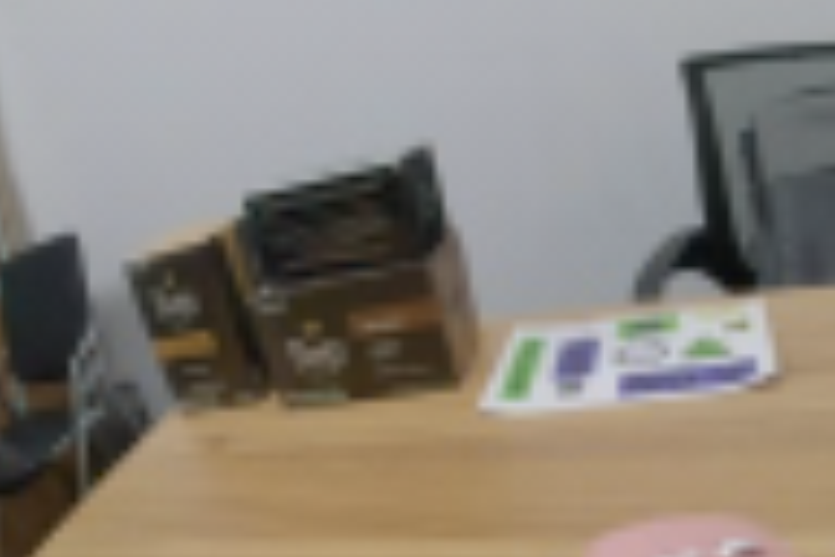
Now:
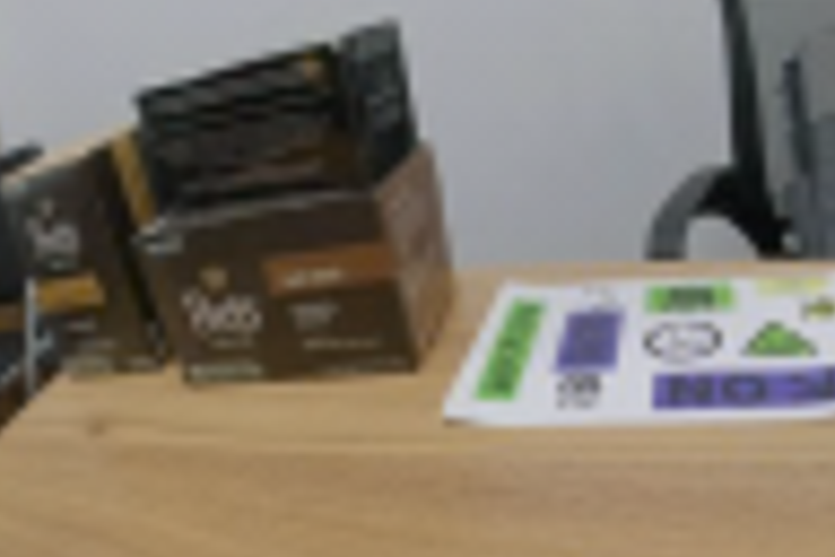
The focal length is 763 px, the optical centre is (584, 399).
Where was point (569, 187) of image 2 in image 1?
[568, 254]
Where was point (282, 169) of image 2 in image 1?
[359, 251]
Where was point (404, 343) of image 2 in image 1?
[447, 368]
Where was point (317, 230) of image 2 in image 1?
[386, 292]
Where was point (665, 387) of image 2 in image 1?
[626, 382]
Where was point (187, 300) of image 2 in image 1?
[290, 345]
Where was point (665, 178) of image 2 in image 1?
[645, 242]
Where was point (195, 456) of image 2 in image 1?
[304, 451]
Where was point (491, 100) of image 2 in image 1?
[492, 180]
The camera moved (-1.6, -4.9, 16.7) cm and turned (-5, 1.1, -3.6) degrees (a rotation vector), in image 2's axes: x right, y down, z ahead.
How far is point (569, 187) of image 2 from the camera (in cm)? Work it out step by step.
Same point in image 1: (568, 254)
Lens distortion: small
Corrected for the turn = (568, 254) rotated by (5, -1.1, 3.6) degrees = (564, 182)
Disparity in x = 564 - 569 = -5 px, too small to triangulate
Depth ≈ 161.6 cm
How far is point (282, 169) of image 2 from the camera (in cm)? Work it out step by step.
Same point in image 1: (359, 251)
Lens distortion: too large to triangulate
Depth ≈ 33.4 cm
